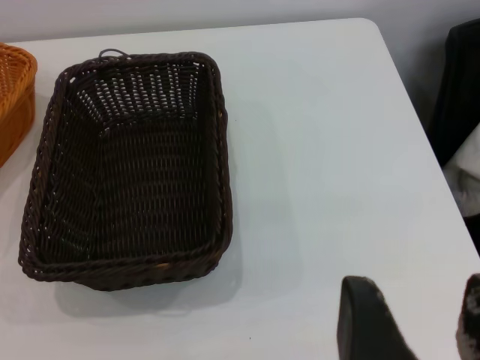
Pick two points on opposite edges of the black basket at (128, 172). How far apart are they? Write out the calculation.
Physical size ~ 21.1 cm
Edge pixels: (33, 167), (229, 174)
Size in pixels = sqrt((229 - 33)**2 + (174 - 167)**2) = 196 px
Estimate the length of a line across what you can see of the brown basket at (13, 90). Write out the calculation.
Physical size ~ 14.0 cm
Edge pixels: (18, 47), (18, 146)
Size in pixels = 146 - 47 = 99 px
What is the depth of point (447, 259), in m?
0.520
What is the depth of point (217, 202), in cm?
44.9
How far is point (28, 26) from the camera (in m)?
0.791
